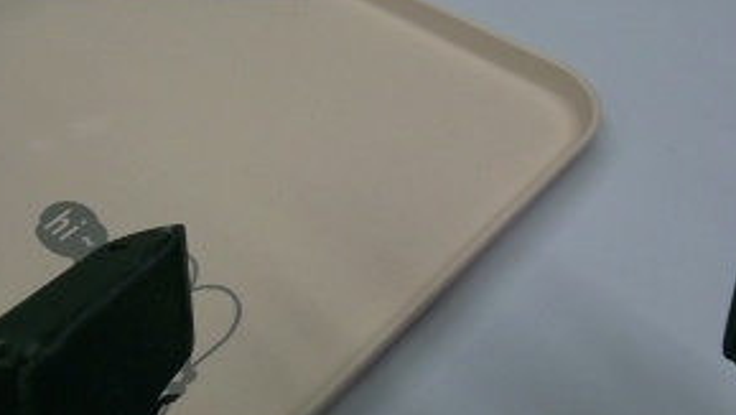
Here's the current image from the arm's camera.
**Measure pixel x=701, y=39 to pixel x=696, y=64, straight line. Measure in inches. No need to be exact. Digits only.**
1

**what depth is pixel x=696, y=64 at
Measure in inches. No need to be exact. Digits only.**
10

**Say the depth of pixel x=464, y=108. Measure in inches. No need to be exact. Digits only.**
9

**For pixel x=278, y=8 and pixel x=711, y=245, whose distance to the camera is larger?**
pixel x=278, y=8

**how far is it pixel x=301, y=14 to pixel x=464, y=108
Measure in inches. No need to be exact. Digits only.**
4

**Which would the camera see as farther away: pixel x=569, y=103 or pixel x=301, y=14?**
pixel x=301, y=14

